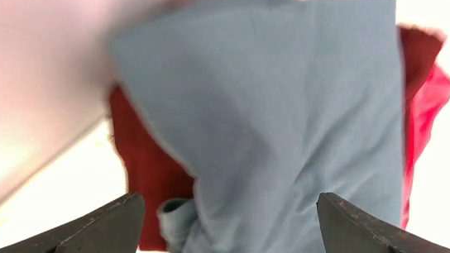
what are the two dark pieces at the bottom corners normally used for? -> gripping objects
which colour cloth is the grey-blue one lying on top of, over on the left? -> dark red cloth
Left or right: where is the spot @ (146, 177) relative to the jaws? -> That's left.
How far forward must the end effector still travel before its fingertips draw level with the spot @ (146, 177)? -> 6.7 centimetres ahead.
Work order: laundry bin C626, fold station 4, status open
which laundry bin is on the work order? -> C626
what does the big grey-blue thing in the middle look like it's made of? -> soft fabric
